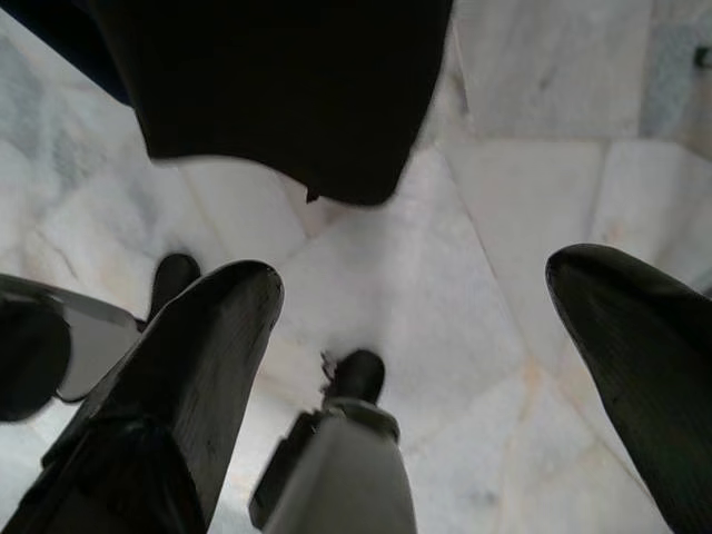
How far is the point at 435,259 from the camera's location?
620 mm

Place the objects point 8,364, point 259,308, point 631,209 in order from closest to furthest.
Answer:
point 259,308 < point 8,364 < point 631,209

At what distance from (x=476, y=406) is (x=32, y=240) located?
2.193 ft

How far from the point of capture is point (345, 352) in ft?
2.04

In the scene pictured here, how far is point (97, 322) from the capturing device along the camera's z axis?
0.38m

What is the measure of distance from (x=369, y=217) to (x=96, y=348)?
14.50 inches

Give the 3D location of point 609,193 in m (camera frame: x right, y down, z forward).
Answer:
(0.349, -0.094, 0.615)

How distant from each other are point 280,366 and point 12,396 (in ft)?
1.16

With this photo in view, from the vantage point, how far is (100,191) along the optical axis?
62.9 centimetres

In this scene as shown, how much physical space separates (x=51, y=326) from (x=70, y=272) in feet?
1.18

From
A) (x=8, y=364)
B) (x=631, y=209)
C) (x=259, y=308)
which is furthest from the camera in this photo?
(x=631, y=209)

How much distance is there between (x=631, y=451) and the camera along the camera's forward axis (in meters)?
0.08

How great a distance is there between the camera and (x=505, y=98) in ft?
2.03

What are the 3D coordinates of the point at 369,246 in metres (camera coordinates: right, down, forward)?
(0.019, -0.021, 0.621)

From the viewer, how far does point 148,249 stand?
24.72 inches

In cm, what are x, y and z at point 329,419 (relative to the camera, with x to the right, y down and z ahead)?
(-1.7, 10.2, 28.9)

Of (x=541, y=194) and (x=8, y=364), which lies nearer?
(x=8, y=364)

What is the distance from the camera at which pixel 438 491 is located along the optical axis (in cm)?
62.3

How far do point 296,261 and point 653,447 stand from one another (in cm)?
56.6

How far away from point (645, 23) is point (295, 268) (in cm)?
58.9

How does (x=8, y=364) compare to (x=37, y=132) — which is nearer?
(x=8, y=364)

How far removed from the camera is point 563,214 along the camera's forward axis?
617 millimetres

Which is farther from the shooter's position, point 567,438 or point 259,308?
point 567,438
